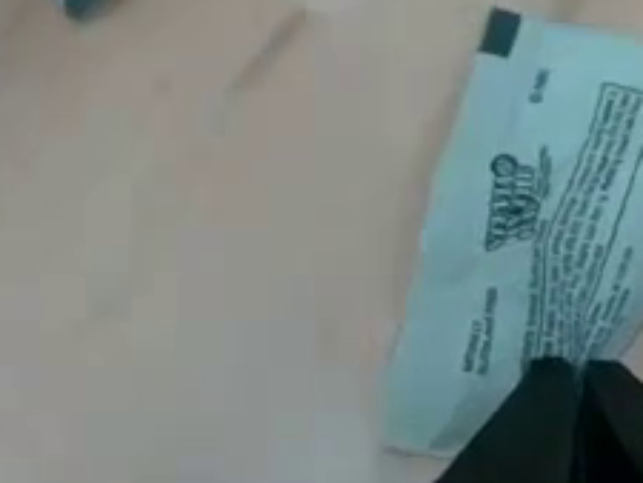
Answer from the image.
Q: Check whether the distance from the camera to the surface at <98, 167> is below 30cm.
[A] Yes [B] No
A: [A] Yes
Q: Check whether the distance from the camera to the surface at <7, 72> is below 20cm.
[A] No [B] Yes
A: [B] Yes
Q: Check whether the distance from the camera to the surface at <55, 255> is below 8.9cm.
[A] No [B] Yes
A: [A] No
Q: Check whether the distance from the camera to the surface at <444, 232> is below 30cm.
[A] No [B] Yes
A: [B] Yes
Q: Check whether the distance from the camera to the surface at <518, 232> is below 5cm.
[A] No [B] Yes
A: [A] No
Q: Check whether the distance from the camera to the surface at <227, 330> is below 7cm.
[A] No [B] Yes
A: [A] No
